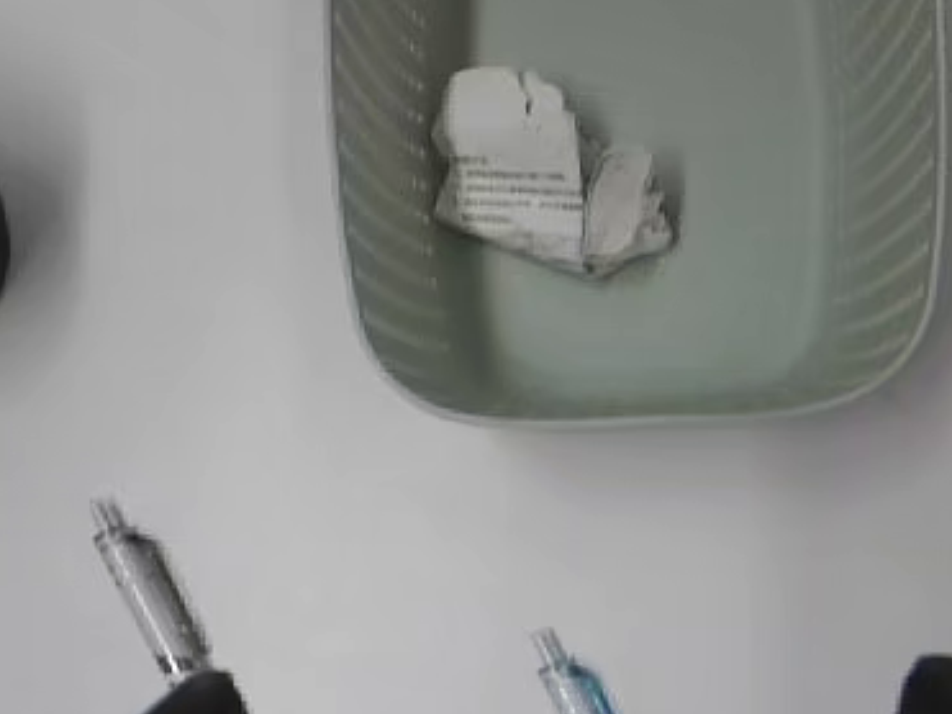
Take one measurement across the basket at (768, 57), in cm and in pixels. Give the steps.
True span ≈ 16.0 cm
Opposite edges: (340, 175), (943, 175)
Span in the image = 943 − 340 = 603 px
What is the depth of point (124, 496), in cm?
39.8
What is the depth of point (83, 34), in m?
0.404
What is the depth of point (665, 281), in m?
0.396
